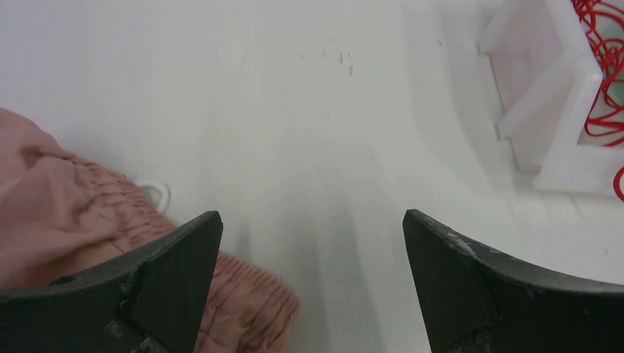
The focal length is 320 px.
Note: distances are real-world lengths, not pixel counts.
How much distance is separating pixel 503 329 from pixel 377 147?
0.552 feet

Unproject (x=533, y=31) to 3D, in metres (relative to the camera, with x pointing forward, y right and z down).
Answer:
(0.213, 0.147, -0.099)

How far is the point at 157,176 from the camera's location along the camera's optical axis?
0.212 meters

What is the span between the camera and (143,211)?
0.597 ft

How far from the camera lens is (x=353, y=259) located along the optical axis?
0.192m

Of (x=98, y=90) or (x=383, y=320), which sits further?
(x=98, y=90)

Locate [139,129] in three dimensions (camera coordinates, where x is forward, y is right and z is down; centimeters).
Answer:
(22.9, -12.9, -3.5)

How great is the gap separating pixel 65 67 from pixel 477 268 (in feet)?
1.043

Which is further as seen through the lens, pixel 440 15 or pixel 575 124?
pixel 440 15

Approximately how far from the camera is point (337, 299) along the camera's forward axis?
7.13 inches

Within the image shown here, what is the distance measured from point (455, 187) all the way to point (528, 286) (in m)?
0.162

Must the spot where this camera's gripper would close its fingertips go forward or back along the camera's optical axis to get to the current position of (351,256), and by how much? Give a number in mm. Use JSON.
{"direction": "forward", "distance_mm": 44}

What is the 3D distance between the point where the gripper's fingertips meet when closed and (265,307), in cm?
5.1

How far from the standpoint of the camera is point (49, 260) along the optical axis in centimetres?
13.2

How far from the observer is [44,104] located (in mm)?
235

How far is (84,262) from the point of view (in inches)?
5.63

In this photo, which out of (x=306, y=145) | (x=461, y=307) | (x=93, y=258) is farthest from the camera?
(x=306, y=145)

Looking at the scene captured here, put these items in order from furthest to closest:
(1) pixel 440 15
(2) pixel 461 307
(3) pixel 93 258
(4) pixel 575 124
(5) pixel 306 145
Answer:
(1) pixel 440 15, (5) pixel 306 145, (4) pixel 575 124, (3) pixel 93 258, (2) pixel 461 307

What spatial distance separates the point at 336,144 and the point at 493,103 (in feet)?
0.443

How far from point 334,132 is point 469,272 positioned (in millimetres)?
162

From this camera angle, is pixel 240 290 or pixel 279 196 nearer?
pixel 240 290

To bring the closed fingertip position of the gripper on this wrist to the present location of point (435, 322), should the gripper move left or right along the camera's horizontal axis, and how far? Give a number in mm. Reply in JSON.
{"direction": "right", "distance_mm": 44}

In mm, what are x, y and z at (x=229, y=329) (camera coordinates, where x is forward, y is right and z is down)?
(145, -40, 70)

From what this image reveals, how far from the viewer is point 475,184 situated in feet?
0.719

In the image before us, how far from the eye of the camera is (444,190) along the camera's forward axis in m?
0.216

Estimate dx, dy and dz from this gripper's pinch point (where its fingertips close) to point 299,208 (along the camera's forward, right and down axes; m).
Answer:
(0.056, -0.009, 0.001)

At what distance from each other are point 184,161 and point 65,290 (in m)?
0.165
